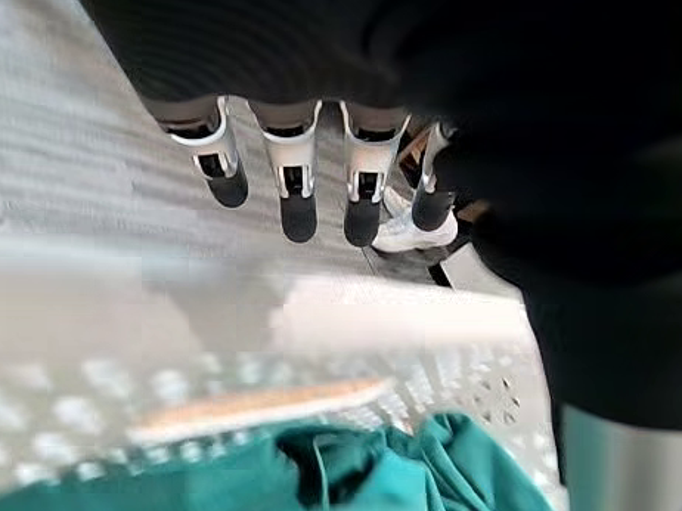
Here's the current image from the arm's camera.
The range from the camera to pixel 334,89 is 82 millimetres.
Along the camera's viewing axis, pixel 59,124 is 755 millimetres out.
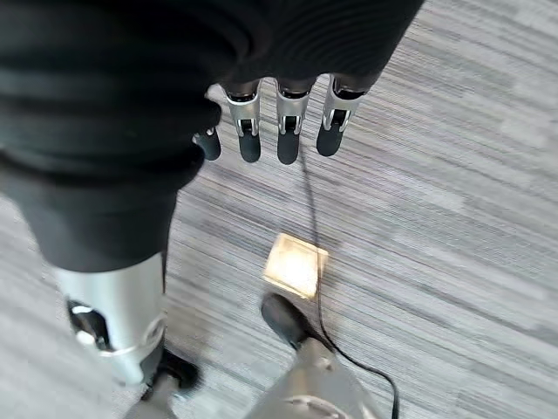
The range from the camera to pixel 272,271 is 612 millimetres.
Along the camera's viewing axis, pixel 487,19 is 659 millimetres out.
